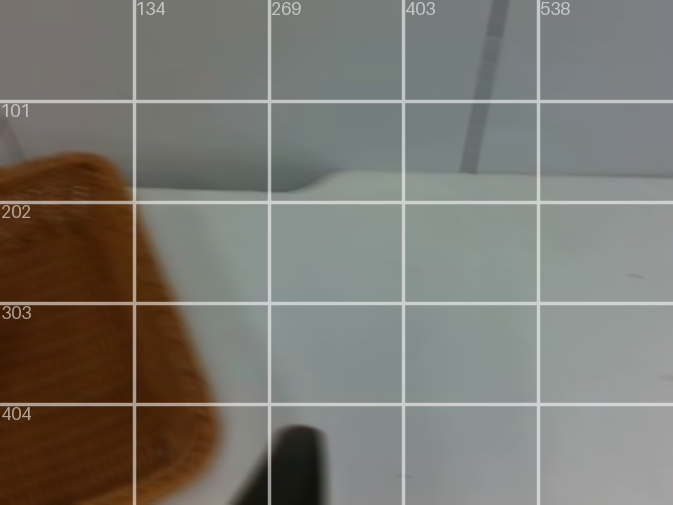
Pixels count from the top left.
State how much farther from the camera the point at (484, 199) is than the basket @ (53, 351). Approx. 0.110 metres
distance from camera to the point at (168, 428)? Approx. 0.531 metres
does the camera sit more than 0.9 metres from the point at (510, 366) No
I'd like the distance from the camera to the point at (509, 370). Approx. 0.573 metres
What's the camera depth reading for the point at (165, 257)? Approx. 0.645 metres
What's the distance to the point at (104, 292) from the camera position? Approx. 0.612 metres
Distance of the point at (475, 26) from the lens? Approx. 0.582 metres
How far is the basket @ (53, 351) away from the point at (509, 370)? Approx. 0.333 metres
